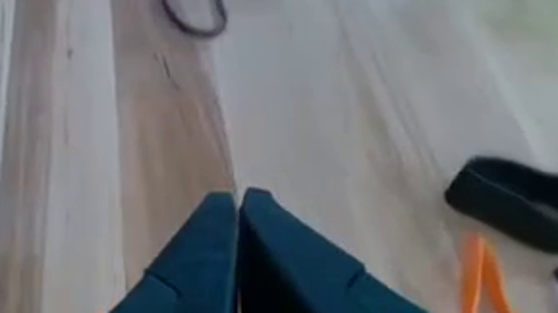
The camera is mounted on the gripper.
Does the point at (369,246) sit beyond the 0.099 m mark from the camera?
yes

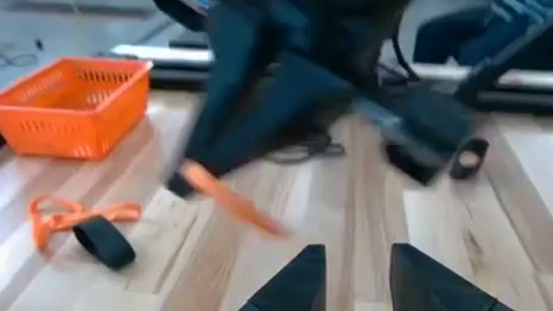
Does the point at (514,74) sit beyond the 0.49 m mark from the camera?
yes

